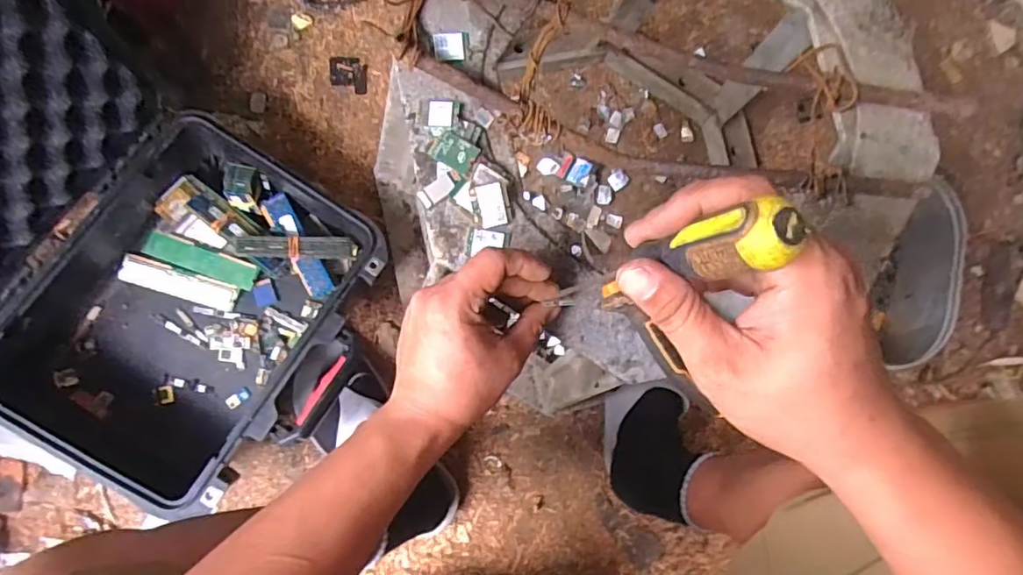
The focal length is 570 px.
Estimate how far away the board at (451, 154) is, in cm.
39.5
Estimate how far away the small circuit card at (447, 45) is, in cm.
40.8
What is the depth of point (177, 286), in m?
0.68
